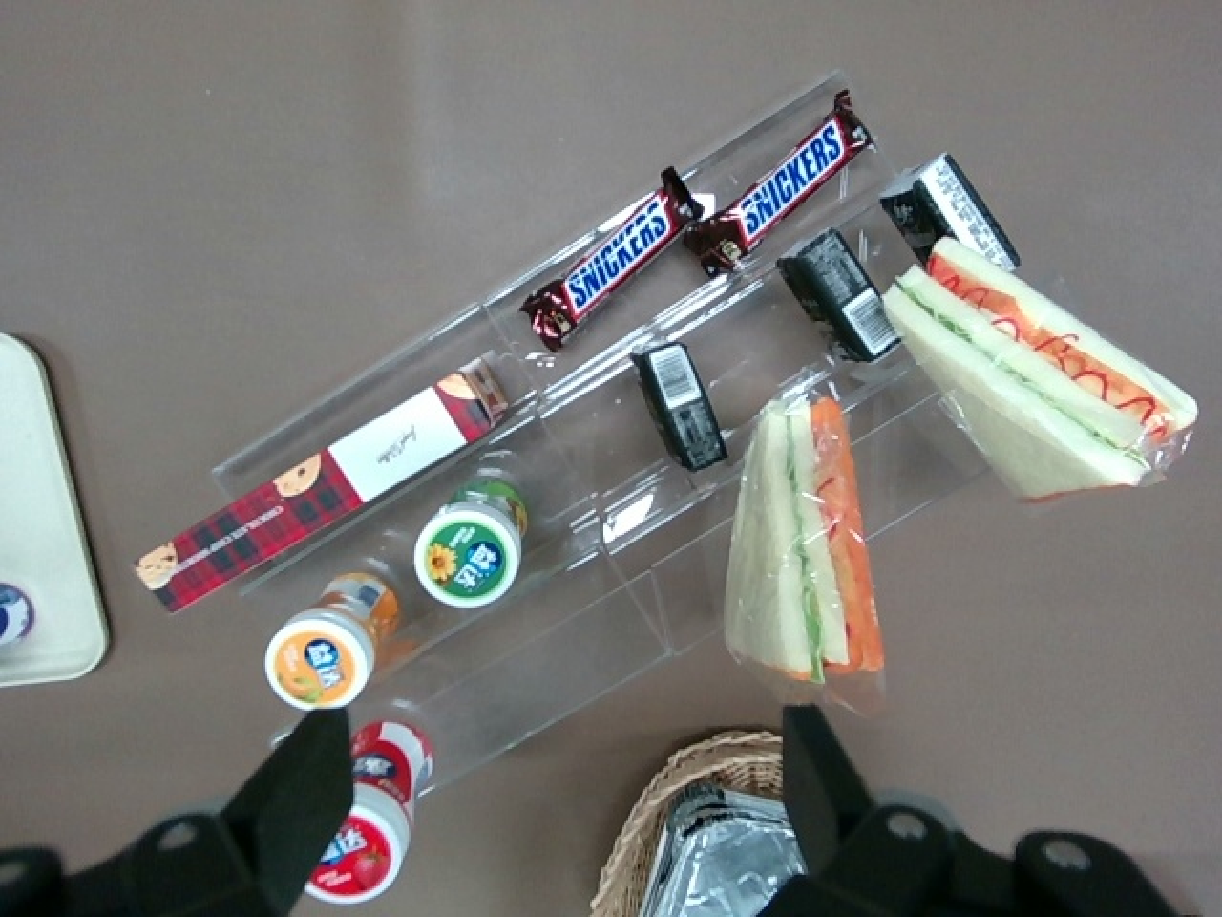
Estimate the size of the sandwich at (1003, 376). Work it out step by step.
Actual size ≈ 15.1 cm
Edges: (884, 295), (1154, 479)
Size in pixels = √((1154 − 884)² + (479 − 295)²) = 327 px
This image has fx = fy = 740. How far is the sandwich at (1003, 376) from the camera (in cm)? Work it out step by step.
Depth = focal length × actual size ÷ size in pixels = 740 × 15.1 ÷ 327 = 34.2 cm
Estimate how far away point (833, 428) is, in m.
0.382
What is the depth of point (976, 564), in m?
0.579
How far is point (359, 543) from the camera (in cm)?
54.8
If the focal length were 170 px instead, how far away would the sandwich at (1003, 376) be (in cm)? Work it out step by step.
Depth = focal length × actual size ÷ size in pixels = 170 × 15.1 ÷ 327 = 7.9 cm
